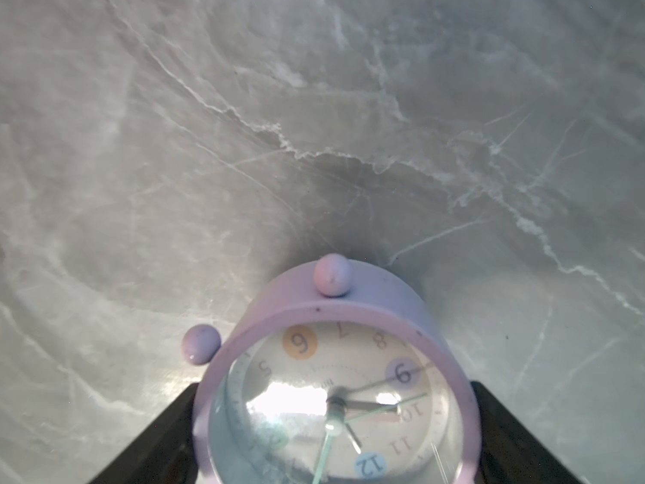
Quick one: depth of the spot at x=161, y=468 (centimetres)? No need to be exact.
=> about 7 cm
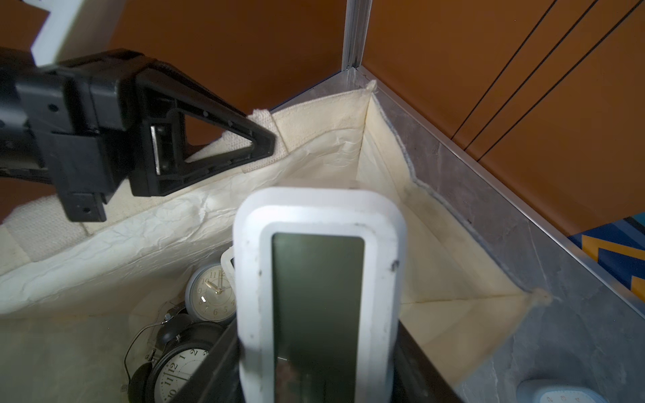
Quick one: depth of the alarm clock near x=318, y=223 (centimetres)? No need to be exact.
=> about 6 cm
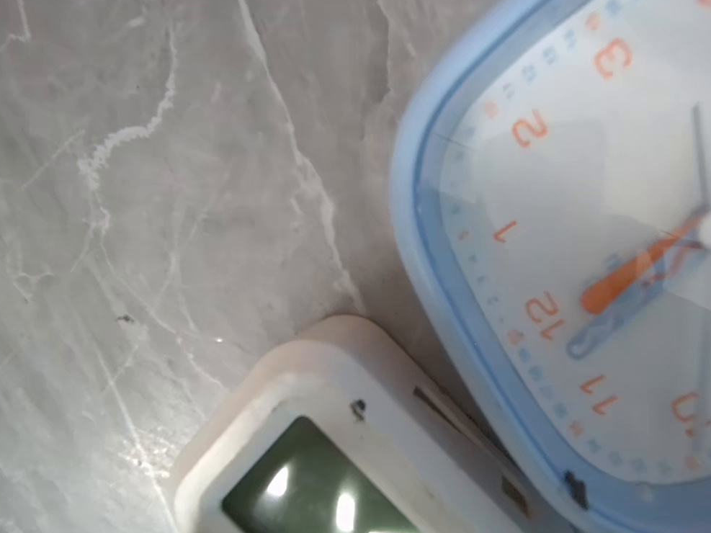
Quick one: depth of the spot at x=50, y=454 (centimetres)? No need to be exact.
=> about 15 cm
